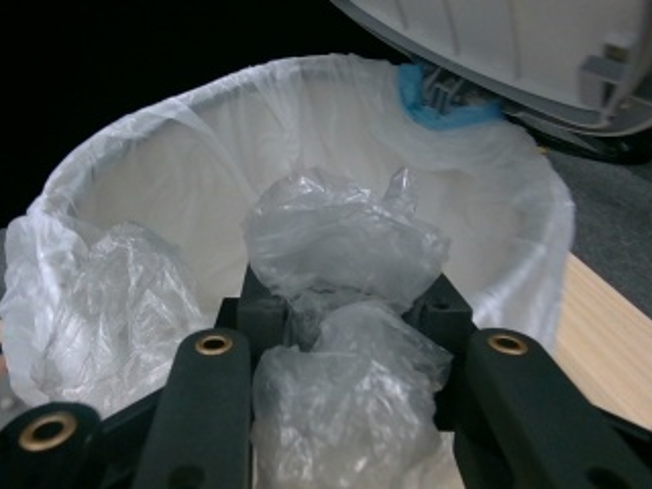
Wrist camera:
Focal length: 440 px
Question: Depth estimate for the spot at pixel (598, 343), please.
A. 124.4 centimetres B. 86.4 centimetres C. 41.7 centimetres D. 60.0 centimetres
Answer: C.

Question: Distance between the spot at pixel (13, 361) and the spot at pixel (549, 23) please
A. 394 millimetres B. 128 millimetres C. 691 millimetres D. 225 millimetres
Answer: D.

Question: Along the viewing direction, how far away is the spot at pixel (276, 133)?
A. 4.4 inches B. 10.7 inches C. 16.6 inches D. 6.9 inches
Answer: B.

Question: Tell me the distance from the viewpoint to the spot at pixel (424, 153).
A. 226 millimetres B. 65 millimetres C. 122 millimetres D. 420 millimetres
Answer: A.

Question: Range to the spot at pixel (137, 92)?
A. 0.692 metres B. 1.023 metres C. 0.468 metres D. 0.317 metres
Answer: B.

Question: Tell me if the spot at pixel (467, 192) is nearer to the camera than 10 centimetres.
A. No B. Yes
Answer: A.

